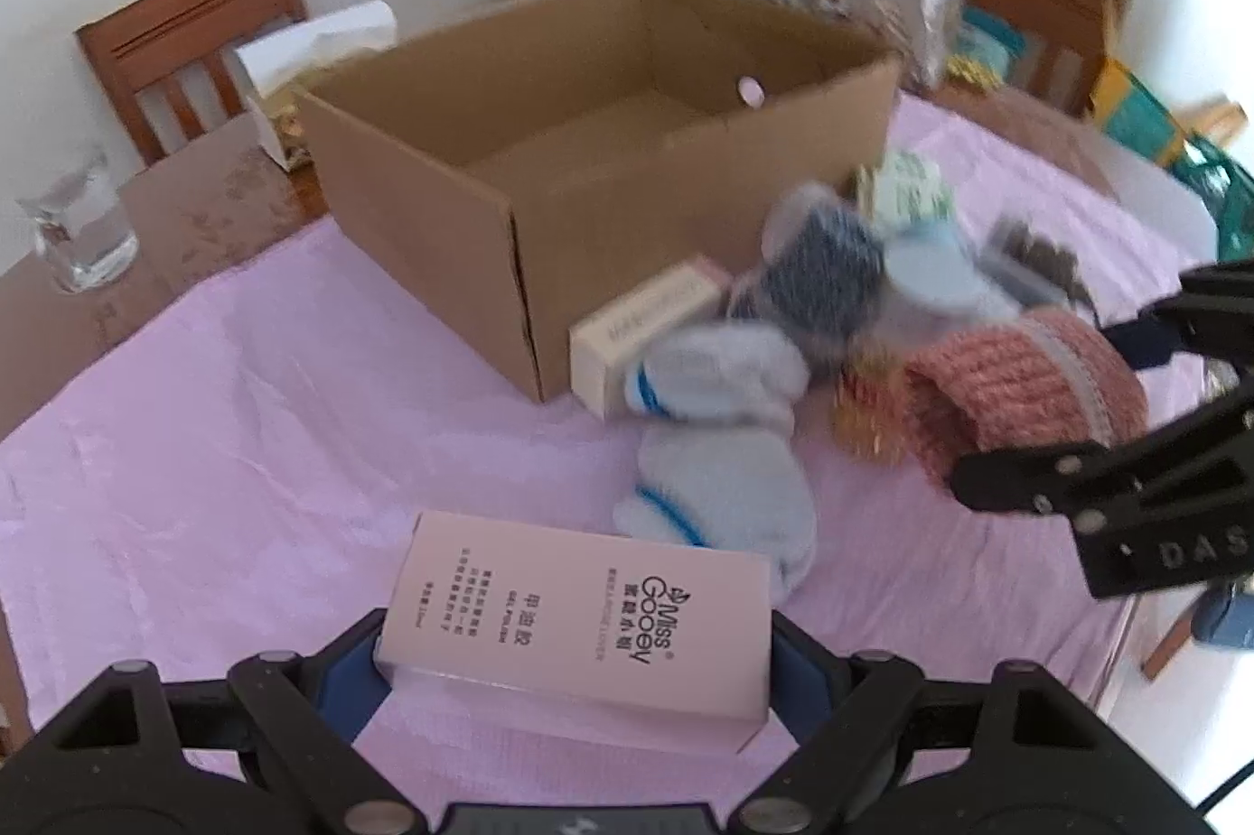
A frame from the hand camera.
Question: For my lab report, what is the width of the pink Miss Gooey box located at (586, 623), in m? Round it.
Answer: About 0.04 meters, judging by the image.

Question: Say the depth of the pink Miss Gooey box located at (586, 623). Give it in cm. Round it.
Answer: 13 centimeters, roughly.

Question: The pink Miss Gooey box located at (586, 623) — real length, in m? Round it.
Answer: Best guess, 0.08 meters.

